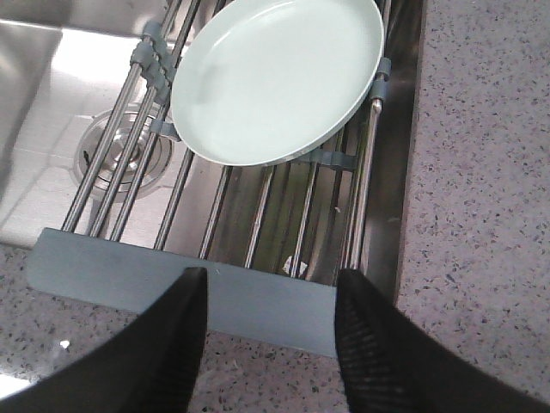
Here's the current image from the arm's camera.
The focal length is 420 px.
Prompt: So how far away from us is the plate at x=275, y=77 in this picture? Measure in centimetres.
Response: Maybe 36.4 centimetres.

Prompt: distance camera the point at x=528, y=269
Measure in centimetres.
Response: I'd say 23.7 centimetres.

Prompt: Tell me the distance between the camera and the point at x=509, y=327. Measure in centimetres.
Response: Roughly 22.5 centimetres from the viewpoint.

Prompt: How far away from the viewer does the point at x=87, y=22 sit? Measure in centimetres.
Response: Close to 58.6 centimetres.

